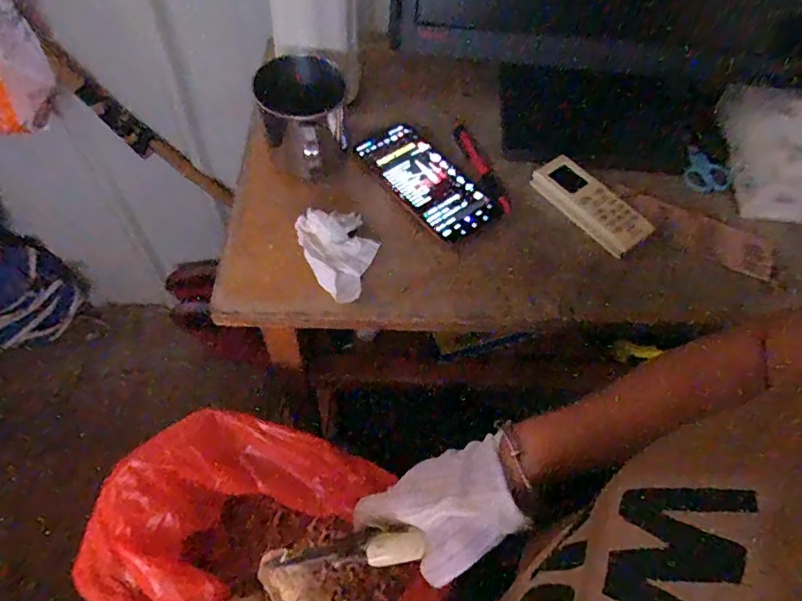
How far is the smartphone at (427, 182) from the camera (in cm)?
53.2
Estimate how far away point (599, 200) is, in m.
0.509
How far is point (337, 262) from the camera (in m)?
0.460
